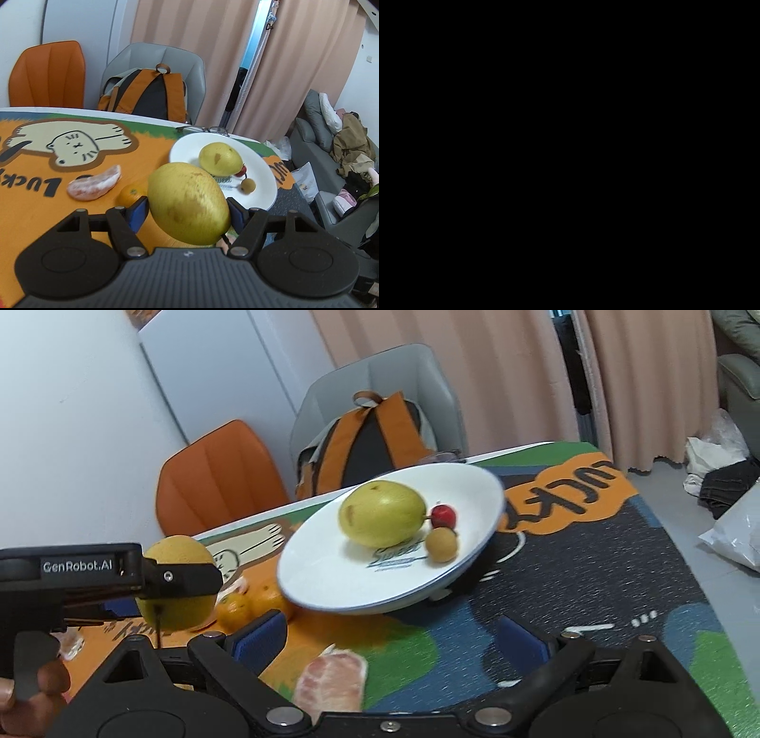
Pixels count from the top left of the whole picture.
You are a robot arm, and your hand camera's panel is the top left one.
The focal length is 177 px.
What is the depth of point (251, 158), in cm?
35.8
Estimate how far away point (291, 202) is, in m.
0.33
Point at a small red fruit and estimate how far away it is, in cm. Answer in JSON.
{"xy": [241, 171], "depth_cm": 33.0}
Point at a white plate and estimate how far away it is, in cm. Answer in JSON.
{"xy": [189, 147], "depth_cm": 33.8}
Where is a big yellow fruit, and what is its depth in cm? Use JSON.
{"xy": [188, 204], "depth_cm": 11.3}
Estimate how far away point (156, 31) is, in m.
1.08
